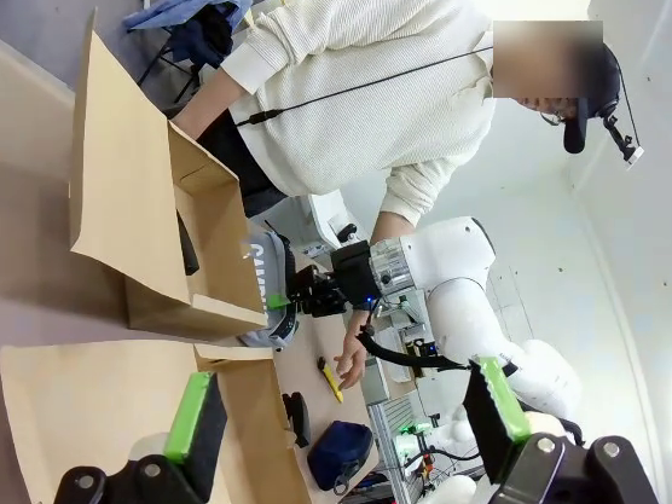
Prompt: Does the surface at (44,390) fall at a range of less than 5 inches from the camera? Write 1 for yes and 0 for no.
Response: 0

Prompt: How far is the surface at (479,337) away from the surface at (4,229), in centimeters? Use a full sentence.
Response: The direct distance between the surface at (479,337) and the surface at (4,229) works out to 59.0 centimeters.

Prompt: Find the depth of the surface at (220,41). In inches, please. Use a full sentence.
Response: From the viewpoint of this photo, the surface at (220,41) is 82.3 inches away.

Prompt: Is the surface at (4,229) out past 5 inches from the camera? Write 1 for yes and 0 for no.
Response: 1

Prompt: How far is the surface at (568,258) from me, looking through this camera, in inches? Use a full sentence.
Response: Looking through the camera, the surface at (568,258) is about 131.3 inches away.

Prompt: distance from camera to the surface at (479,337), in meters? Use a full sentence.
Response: The surface at (479,337) is at a depth of 0.593 meters.

